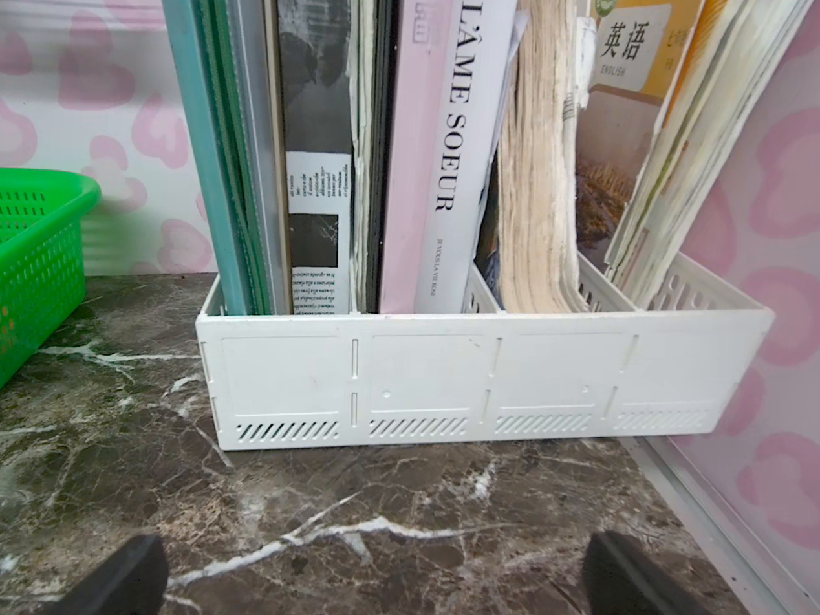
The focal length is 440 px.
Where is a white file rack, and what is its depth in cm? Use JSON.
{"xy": [484, 373], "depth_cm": 25.4}
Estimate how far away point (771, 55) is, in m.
0.249
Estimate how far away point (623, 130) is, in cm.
32.0
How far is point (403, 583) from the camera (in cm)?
21.0
